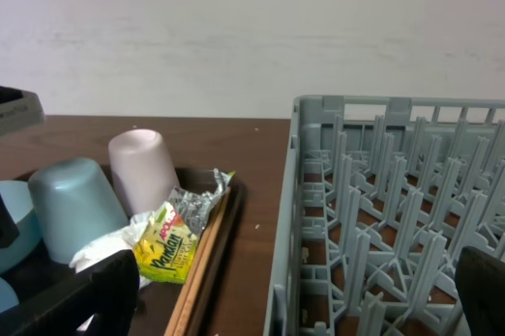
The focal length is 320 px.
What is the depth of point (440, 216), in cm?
33.4
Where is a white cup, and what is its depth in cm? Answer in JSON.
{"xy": [141, 165], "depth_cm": 32.8}
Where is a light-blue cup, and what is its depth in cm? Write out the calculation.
Position in the image: (77, 207)
Endpoints: (54, 164), (90, 242)
Size in the image = sqrt((90 - 54)^2 + (242 - 164)^2) = 86 px
Physical size: about 8.1 cm
Distance from the camera = focal length * physical size / size in the image = 320 * 8.1 / 86 = 30.1 cm
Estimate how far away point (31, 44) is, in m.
0.553
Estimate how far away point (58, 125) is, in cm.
58.2
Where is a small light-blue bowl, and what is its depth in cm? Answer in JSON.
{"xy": [8, 259], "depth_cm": 27.1}
